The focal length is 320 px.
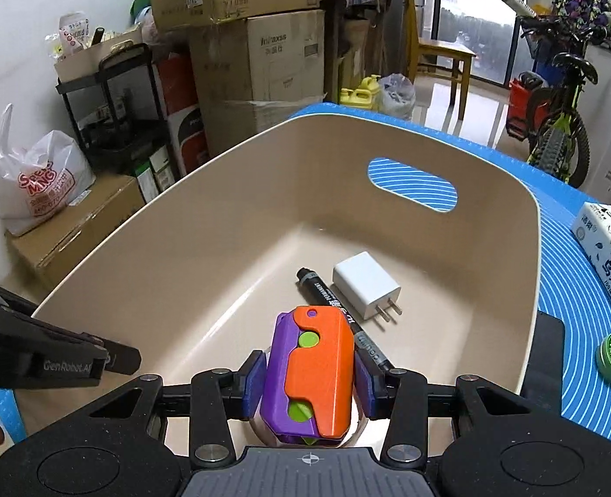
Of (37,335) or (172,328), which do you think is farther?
(172,328)

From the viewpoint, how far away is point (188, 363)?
223mm

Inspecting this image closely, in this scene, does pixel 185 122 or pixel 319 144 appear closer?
pixel 319 144

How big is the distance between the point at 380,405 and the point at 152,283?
0.161 metres

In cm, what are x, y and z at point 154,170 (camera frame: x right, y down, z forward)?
(-50.0, -26.9, 98.6)

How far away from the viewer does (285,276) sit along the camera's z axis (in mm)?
284

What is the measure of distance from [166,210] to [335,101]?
1.231 metres

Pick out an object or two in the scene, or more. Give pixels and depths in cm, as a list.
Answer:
- white charger plug (367,291): 24.3 cm
- bicycle (561,120): 66.3 cm
- beige plastic bin (146,238): 18.0 cm
- black marker (325,293): 25.0 cm

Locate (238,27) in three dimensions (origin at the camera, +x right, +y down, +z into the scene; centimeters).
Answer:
(-17.7, -58.7, 70.5)

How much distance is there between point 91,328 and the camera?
0.155 m

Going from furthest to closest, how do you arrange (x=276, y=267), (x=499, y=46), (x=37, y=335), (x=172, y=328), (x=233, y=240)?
(x=499, y=46)
(x=276, y=267)
(x=233, y=240)
(x=172, y=328)
(x=37, y=335)

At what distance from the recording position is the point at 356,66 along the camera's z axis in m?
1.387

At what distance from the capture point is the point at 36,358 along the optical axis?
0.096m

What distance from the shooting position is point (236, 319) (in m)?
0.253

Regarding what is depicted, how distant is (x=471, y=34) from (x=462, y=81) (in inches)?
49.80

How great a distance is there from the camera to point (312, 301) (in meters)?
0.264

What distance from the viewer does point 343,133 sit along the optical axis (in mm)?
263

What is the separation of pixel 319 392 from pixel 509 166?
0.490 m
